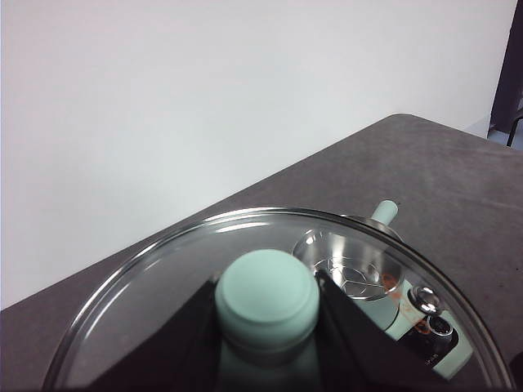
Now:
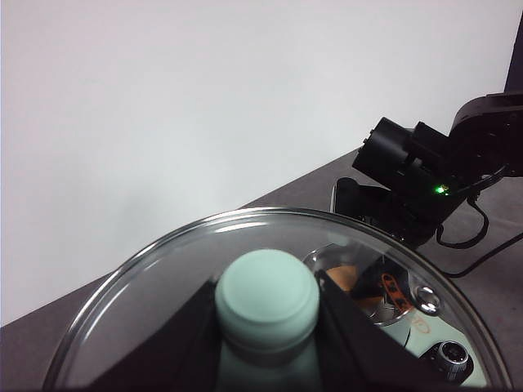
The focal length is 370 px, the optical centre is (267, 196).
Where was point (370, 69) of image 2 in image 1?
[365, 54]
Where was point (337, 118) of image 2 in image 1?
[332, 104]
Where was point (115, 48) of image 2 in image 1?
[111, 34]
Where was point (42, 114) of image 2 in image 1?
[40, 100]
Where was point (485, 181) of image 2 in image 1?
moved
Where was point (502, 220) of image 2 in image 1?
[493, 202]
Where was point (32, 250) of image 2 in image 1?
[34, 233]
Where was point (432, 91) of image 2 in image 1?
[428, 77]
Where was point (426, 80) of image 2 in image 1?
[422, 66]
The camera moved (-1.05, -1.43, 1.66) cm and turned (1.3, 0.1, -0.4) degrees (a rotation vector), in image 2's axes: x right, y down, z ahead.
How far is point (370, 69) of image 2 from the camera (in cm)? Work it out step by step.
Same point in image 1: (365, 54)
Lens distortion: small
Without the rotation = (365, 54) rotated by (-1.3, -0.1, 0.4) degrees = (364, 64)
Shift in x = 364 - 370 = -6 px, too small to triangulate
Estimated depth ~ 95.4 cm
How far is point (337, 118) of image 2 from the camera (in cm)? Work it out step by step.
Same point in image 1: (332, 104)
Lens distortion: small
Without the rotation = (332, 104) rotated by (-1.3, -0.1, 0.4) degrees = (332, 113)
Shift in x = 332 - 337 = -5 px, too small to triangulate
Estimated depth ~ 95.5 cm
